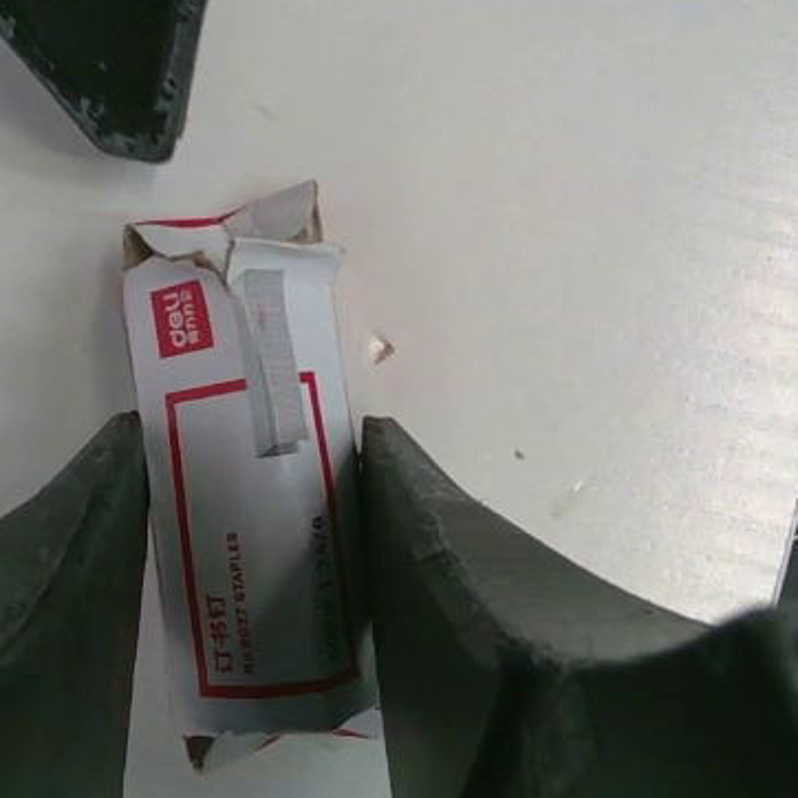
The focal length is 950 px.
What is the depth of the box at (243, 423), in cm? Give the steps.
Real size ≈ 7.6 cm
Opposite edges: (227, 216), (268, 735)
Size in pixels = sqrt((268 - 227)^2 + (735 - 216)^2) = 521 px
Distance = focal length * real size / size in pixels = 950 * 7.6 / 521 = 13.9 cm
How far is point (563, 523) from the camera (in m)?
0.15
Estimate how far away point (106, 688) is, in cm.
10.0
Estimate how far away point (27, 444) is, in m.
0.17
